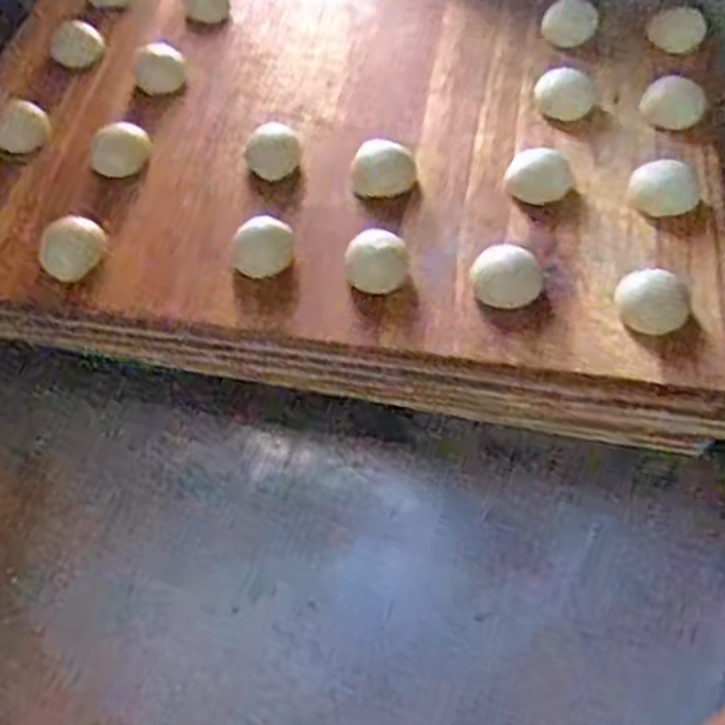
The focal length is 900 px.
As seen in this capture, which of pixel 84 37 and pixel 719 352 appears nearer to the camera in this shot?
pixel 719 352

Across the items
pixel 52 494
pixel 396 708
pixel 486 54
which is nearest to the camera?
pixel 396 708

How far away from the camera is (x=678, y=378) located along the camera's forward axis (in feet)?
1.835

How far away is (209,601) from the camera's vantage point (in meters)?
0.543

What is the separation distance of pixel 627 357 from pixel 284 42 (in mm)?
457

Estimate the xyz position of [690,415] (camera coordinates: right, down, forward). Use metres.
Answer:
(0.202, 0.032, 0.567)

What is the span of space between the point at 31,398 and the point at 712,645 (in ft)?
1.456

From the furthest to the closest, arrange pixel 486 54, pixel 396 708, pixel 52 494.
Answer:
pixel 486 54
pixel 52 494
pixel 396 708

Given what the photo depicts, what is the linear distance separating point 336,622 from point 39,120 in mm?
462

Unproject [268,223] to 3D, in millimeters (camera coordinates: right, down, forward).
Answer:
(-65, -96, 615)

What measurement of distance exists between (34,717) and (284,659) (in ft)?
0.457

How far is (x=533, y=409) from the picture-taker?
58.6 centimetres

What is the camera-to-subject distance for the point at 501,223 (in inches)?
25.14

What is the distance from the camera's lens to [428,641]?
532 mm

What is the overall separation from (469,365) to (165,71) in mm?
384

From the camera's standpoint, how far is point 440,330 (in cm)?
58.8

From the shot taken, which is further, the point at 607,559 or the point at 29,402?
the point at 29,402

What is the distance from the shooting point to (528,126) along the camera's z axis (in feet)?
2.275

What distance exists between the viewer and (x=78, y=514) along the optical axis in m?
0.564

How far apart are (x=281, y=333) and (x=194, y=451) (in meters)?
0.096

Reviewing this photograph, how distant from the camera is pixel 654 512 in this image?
0.552 meters

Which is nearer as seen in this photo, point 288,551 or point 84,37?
point 288,551

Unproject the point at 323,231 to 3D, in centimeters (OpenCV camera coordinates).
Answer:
(-2.8, -9.4, 63.9)
